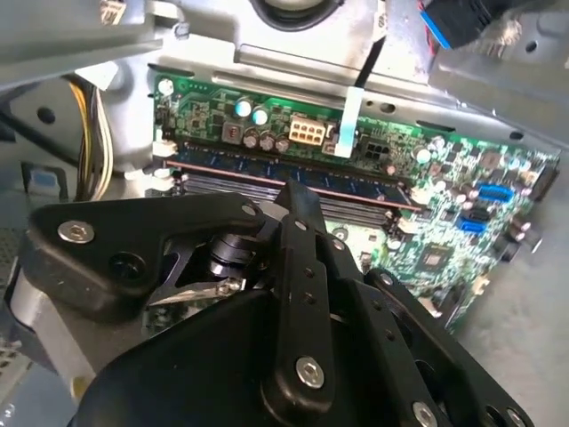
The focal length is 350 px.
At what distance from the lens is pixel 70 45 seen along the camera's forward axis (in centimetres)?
10.3

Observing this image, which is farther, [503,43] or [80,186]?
[80,186]

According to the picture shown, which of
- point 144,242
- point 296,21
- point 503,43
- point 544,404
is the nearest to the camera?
point 144,242

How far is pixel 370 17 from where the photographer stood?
18.6 centimetres

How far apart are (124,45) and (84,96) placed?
0.072 m

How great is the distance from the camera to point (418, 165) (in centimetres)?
21.3

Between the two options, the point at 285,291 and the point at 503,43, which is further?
the point at 503,43

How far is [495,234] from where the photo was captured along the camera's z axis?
0.783 feet

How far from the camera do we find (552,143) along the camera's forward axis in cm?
11.2

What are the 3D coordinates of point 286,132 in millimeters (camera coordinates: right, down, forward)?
(2, -45, 198)

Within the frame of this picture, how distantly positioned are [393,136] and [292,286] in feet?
0.490

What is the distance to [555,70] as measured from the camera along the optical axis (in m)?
0.112

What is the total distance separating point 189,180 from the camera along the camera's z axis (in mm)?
209

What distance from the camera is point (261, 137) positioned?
19.4 cm

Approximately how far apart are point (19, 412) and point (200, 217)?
10.6 centimetres

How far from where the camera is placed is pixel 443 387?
89mm

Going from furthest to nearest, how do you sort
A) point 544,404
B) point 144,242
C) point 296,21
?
point 544,404, point 296,21, point 144,242

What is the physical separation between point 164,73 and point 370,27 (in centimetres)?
11.3

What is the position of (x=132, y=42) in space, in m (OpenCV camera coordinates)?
(-0.062, -0.070, 0.143)

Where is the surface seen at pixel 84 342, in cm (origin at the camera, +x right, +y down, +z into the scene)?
(-3.5, 2.3, 6.2)

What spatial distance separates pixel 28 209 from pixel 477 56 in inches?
10.24

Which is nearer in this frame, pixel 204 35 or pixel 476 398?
pixel 476 398

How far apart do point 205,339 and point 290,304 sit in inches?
0.75
